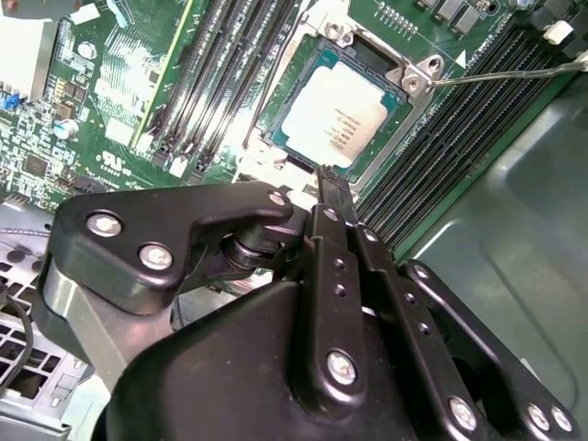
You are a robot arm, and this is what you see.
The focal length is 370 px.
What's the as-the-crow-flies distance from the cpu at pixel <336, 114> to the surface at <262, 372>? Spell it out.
fourteen centimetres
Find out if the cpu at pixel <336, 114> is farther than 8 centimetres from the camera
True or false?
true
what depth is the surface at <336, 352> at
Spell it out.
seven centimetres
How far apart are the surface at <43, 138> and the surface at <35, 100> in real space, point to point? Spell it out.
two centimetres
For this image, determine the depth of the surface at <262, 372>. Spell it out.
six centimetres
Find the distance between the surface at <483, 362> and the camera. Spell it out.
ten centimetres
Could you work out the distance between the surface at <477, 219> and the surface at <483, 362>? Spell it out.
twelve centimetres
